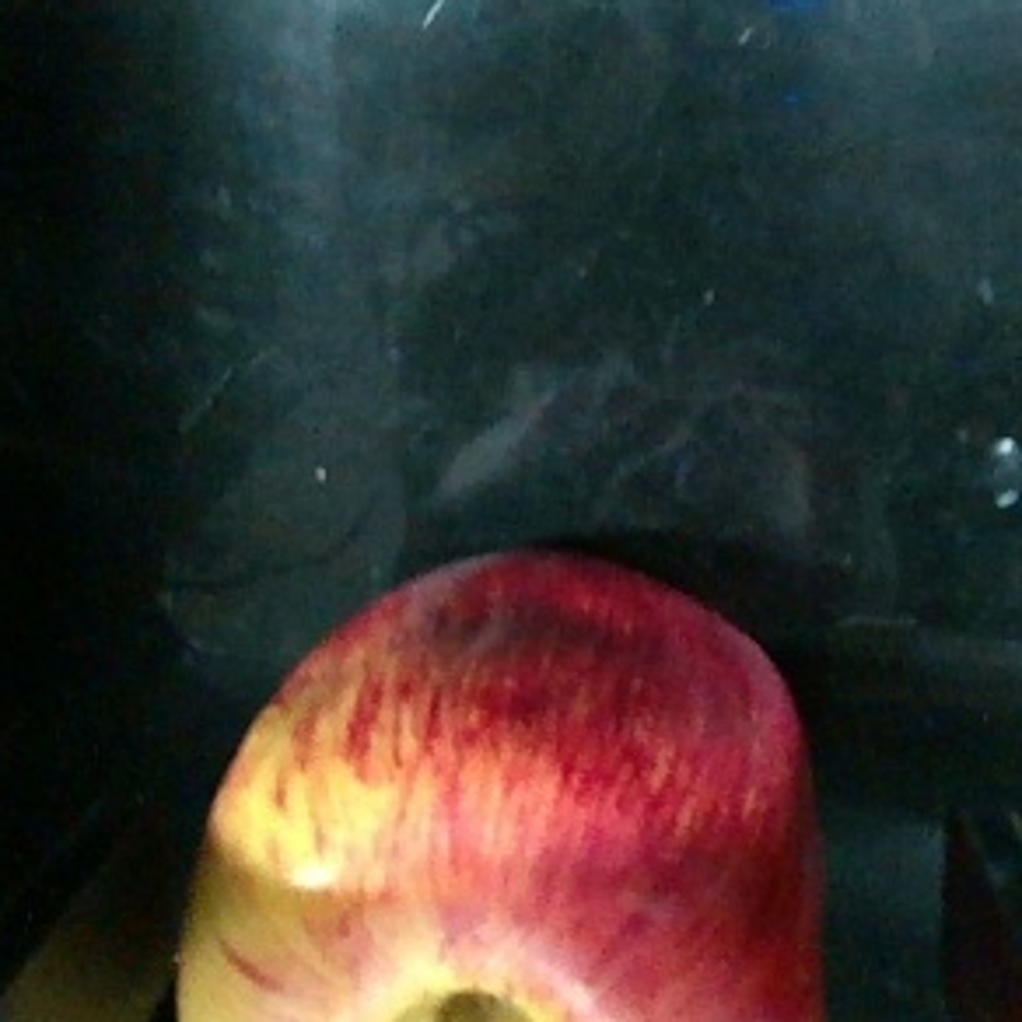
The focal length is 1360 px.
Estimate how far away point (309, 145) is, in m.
0.170
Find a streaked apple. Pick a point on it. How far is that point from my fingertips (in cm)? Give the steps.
Where the fingertips would meet: pixel (556, 885), depth ≈ 16.4 cm
Streaked apple: pixel (502, 943), depth ≈ 12.2 cm
Ahead = object depth − fingertip depth = 12.2 − 16.4 = -4.2 cm
Right of the fingertips ≈ -0.2 cm
Down from the fingertips ≈ -1.1 cm
Distance = √(ahead² + right² + down²) = √((-4.2)² + (-0.2)² + (-1.1)²) = 4.3 cm
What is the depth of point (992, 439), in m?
0.168
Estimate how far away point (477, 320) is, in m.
0.174
